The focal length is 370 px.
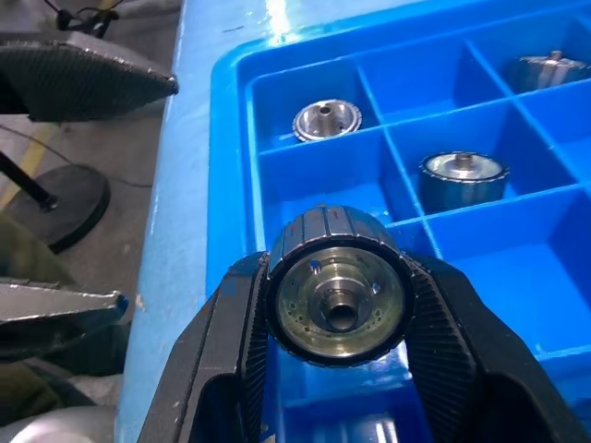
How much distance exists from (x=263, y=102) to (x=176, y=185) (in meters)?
0.075

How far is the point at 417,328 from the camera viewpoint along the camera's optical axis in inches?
3.27

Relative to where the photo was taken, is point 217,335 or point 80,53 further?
point 80,53

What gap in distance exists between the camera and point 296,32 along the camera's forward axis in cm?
17.9

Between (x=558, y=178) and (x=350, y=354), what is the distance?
4.55 inches

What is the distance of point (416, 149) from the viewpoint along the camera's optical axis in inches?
6.51

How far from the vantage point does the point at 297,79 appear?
0.188m

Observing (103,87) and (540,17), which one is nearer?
(103,87)

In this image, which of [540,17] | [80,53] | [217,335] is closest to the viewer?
[217,335]

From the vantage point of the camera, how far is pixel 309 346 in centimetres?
8.3

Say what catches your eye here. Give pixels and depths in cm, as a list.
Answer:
- metal roller (338, 301): 7.6 cm

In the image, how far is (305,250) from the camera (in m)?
0.078

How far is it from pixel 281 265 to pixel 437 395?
4.1cm

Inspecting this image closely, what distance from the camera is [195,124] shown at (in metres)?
0.258

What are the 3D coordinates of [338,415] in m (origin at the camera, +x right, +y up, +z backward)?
(0.016, -0.061, -0.113)

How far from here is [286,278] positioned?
3.15 inches

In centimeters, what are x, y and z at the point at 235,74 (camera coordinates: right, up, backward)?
(-2.5, 6.8, -17.4)

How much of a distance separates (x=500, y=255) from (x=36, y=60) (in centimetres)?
17.4
